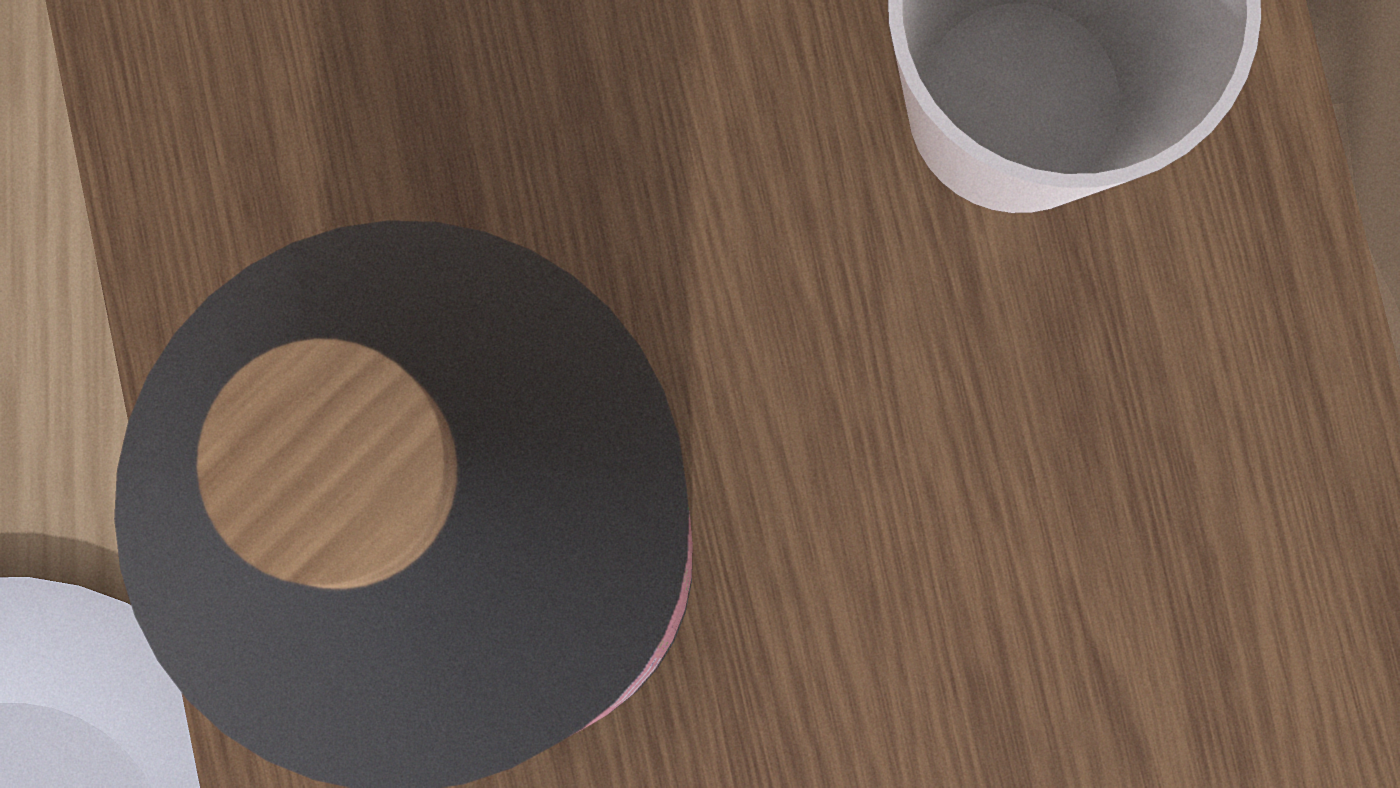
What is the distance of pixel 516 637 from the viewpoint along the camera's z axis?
0.343 m

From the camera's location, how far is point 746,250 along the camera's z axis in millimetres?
613

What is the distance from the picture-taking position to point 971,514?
605mm

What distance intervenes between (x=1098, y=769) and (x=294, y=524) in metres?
0.347

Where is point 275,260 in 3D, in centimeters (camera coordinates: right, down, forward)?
(-6.5, -2.0, 37.3)

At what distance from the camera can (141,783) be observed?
0.838 meters

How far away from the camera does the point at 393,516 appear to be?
29.4cm

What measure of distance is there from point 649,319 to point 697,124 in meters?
0.051

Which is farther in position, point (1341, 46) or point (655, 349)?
point (1341, 46)

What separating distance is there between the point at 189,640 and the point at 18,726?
0.517 metres

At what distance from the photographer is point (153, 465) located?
13.99 inches

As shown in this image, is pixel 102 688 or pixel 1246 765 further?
pixel 102 688

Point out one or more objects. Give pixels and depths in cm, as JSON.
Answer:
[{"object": "bottle", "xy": [404, 507], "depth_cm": 29.4}]

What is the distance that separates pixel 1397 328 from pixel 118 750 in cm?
47.1

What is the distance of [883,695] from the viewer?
0.601 m

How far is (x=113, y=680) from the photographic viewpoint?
0.835 m

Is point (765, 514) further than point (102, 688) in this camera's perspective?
No

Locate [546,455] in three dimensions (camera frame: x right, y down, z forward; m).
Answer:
(-0.021, 0.009, 0.338)
